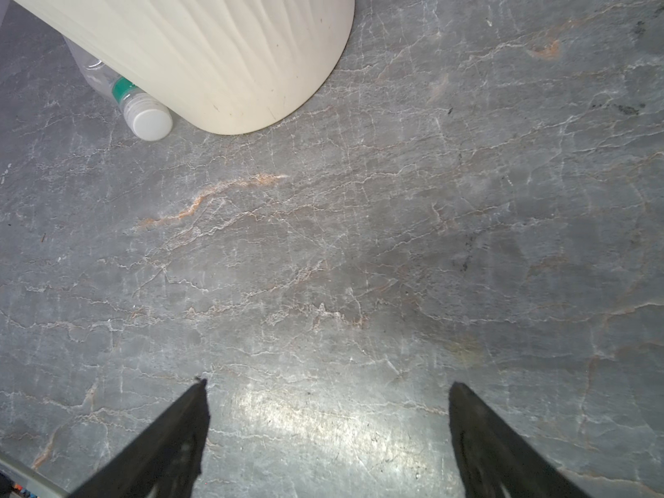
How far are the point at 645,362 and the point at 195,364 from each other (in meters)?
0.311

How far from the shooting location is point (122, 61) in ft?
0.598

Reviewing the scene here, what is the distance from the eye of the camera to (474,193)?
0.668 ft

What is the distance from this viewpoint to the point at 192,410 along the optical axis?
0.273 ft

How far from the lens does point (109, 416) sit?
0.864 ft

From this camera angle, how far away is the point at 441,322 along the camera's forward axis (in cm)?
19.7

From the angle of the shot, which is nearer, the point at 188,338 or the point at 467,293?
the point at 467,293

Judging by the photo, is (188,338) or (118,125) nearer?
(188,338)

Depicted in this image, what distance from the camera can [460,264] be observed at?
0.199m

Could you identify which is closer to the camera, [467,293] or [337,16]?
[467,293]

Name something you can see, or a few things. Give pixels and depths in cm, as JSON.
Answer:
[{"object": "bin", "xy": [218, 56], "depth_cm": 18.1}]

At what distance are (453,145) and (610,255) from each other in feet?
0.385

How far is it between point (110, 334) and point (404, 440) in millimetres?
287

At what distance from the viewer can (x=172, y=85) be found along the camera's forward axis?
0.202 m

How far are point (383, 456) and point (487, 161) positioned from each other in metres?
0.208

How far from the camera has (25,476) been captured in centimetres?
27.9

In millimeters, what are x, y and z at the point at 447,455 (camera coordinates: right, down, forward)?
(74, 123, 184)

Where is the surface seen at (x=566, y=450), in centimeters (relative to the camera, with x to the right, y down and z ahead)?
(13.6, 11.0, 16.8)
